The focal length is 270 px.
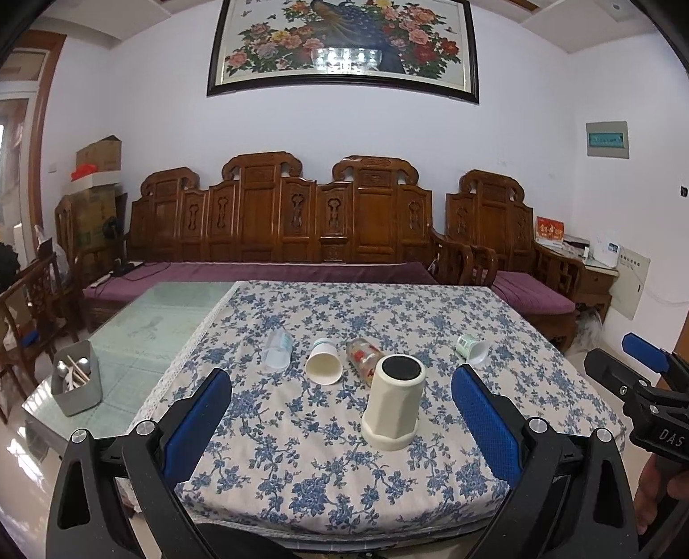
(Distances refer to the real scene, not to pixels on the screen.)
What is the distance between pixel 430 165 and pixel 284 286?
48.54 inches

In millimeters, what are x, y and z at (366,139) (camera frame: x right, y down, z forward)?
(133, -868, 1529)

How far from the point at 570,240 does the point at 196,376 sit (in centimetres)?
236.1

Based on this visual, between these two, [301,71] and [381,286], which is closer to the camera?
[381,286]

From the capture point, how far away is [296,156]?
5.127 ft

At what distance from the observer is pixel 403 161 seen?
60.66 inches

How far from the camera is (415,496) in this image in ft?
0.893

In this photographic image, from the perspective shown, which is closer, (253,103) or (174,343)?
(174,343)

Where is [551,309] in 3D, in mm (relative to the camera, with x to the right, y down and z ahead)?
(1042, 138, 1088)

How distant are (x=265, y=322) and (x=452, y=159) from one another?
1528 millimetres

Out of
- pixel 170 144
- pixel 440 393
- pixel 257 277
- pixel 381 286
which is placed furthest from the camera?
pixel 170 144

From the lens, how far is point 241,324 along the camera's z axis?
691 mm

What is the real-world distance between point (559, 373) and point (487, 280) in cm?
65.9

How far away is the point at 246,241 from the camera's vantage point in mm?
1604

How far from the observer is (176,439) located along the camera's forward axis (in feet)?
0.200

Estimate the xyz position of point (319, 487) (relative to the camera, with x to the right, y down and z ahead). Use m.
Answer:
(-0.033, 0.278, 0.288)

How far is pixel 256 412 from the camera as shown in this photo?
0.412m

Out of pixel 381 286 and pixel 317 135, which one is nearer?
pixel 381 286

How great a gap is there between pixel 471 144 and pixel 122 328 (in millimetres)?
2036

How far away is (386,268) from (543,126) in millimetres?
1689

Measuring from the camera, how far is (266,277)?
53.54 inches

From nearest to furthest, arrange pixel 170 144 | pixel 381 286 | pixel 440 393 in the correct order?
pixel 440 393, pixel 381 286, pixel 170 144

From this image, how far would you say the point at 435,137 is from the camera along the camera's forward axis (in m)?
1.512
